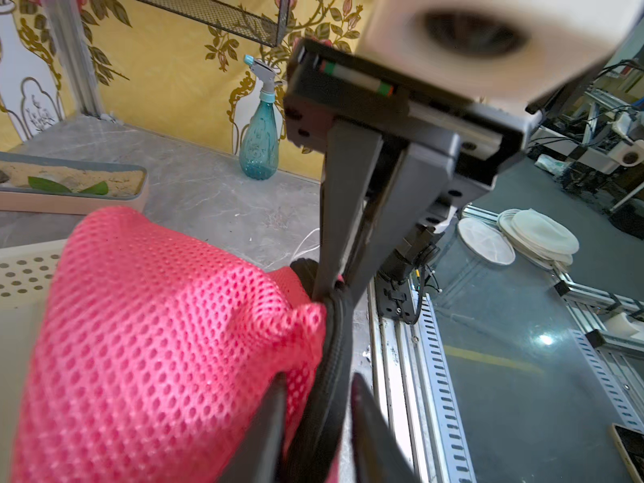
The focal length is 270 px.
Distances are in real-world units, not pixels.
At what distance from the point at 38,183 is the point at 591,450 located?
0.94 metres

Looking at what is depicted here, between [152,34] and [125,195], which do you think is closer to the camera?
[125,195]

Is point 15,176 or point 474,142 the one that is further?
point 15,176

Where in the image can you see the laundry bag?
[159, 334]

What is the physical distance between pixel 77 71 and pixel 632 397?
4.374 ft

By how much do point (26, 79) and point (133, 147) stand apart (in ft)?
0.70

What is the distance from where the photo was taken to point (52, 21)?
0.54m

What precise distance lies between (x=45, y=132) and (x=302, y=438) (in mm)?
804

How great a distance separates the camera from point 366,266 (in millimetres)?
111

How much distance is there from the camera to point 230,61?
0.60 metres

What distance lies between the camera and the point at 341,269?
112mm

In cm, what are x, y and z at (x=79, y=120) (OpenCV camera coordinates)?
(-57.0, -26.6, 60.8)

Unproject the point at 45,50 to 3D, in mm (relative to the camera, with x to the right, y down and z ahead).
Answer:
(-591, -382, 549)

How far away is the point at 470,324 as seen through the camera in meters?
0.53

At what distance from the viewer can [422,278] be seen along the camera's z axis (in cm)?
51.8

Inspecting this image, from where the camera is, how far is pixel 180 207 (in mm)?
526

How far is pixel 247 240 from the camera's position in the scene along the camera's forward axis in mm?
517

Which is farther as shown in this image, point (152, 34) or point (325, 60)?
point (152, 34)
